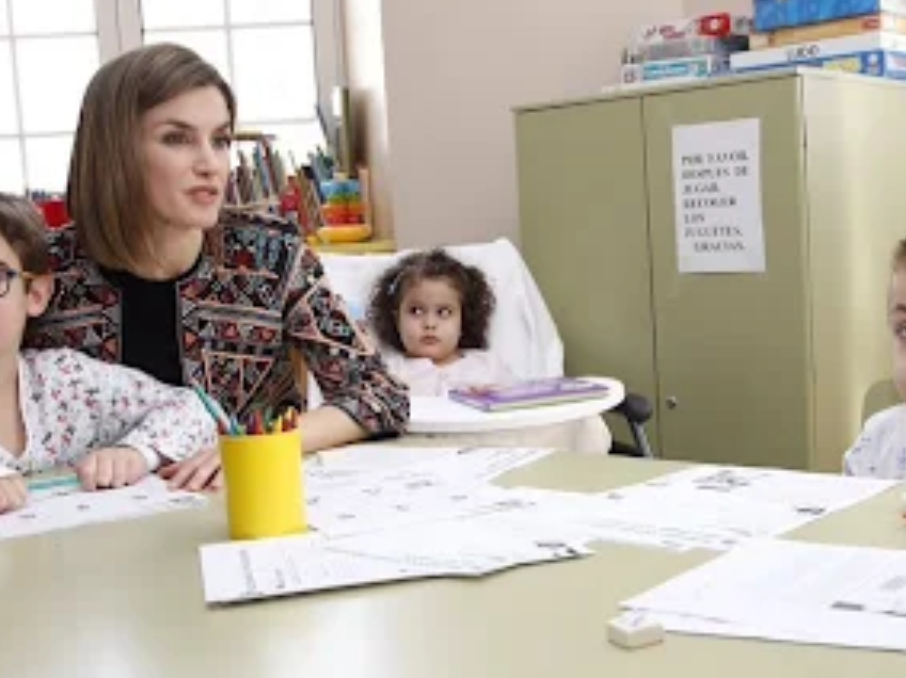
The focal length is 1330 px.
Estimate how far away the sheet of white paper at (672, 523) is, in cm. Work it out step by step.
Edges: (504, 507), (797, 527)
True size ≈ 28.3 cm
Size in the image = √((797 − 504)² + (527 − 507)²) = 294 px
Depth = focal length × true size ÷ size in the image = 1330 × 28.3 ÷ 294 = 128.0 cm
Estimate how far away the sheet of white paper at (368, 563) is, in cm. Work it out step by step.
Edges: (202, 587), (585, 545)
True size ≈ 33.7 cm
Size in the image = √((585 − 202)² + (587 − 545)²) = 385 px
Depth = focal length × true size ÷ size in the image = 1330 × 33.7 ÷ 385 = 116.4 cm
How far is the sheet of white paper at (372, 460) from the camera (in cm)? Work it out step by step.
Edges: (303, 465), (456, 454)
True size ≈ 20.2 cm
Size in the image = √((456 − 303)² + (465 − 454)²) = 153 px
Depth = focal length × true size ÷ size in the image = 1330 × 20.2 ÷ 153 = 175.6 cm
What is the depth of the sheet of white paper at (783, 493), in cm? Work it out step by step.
Edges: (655, 480), (868, 499)
True size ≈ 22.7 cm
Size in the image = √((868 − 655)² + (499 − 480)²) = 214 px
Depth = focal length × true size ÷ size in the image = 1330 × 22.7 ÷ 214 = 141.1 cm
